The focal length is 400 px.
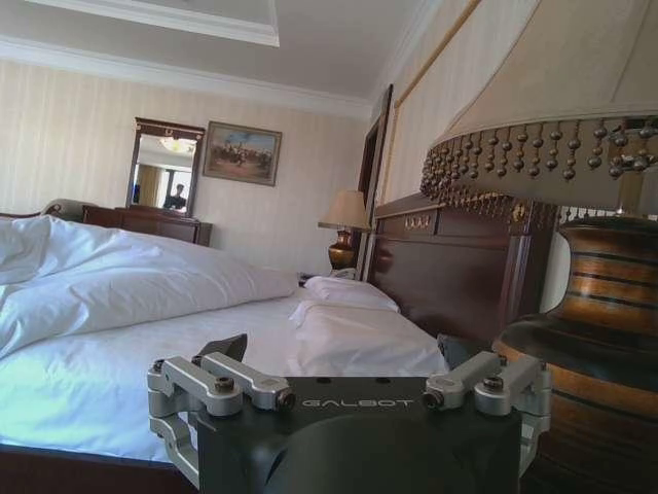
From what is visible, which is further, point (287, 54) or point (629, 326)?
point (287, 54)

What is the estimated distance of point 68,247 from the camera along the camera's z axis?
1214mm

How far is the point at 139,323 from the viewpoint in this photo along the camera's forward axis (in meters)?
1.24

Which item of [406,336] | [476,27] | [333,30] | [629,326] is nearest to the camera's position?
[629,326]

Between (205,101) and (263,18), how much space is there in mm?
1388

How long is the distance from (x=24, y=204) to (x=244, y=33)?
3.02m

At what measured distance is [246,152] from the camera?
4406mm

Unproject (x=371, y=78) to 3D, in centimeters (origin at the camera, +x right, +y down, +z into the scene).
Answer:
(46.5, -164.2, 385.3)

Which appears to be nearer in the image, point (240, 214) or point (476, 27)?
point (476, 27)

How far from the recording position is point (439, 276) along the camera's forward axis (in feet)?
4.82

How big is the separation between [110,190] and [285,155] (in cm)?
193.4

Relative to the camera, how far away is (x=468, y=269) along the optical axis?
1.24 m

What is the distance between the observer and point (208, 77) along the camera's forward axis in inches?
171.23

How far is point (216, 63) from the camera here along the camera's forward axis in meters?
4.02

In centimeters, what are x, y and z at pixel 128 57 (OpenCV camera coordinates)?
(-204.2, -201.3, 417.6)

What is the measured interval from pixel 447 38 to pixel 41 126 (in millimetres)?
4324

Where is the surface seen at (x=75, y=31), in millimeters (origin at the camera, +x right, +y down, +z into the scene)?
(-2336, -2058, 3765)

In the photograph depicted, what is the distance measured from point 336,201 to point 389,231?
0.88 metres

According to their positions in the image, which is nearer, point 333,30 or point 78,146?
point 333,30

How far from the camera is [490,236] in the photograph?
111.7 centimetres

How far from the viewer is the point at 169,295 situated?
1.33 meters

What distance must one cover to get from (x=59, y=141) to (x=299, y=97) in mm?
2633

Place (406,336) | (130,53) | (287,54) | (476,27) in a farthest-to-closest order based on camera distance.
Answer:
(130,53) → (287,54) → (476,27) → (406,336)
